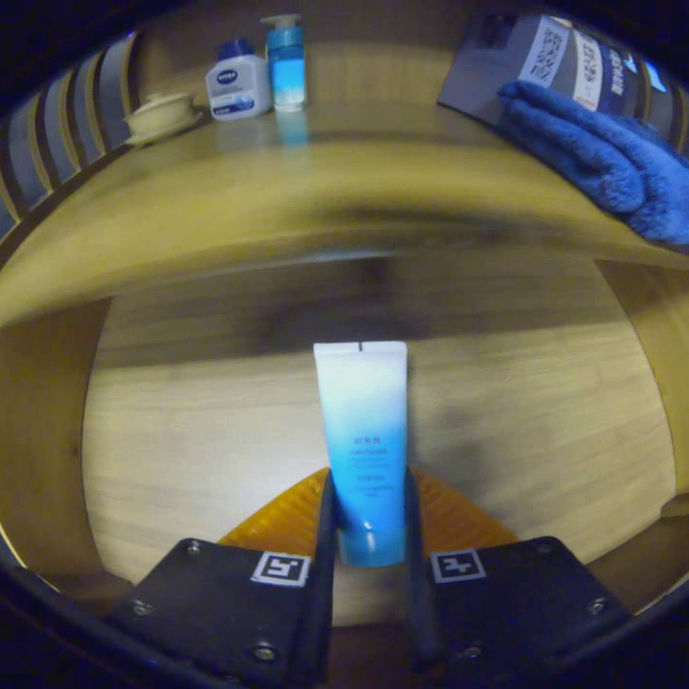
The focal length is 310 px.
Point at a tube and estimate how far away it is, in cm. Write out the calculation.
Pixel: (375, 505)
Endpoints: (328, 454), (406, 454)
Apparent span = 406 - 328 = 78 px
Real span ≈ 3.3 cm
Distance = focal length · real span / apparent span = 310 · 3.3 / 78 = 13.1 cm
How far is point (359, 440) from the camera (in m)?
0.13
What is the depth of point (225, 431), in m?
0.17
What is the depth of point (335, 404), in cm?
12.9
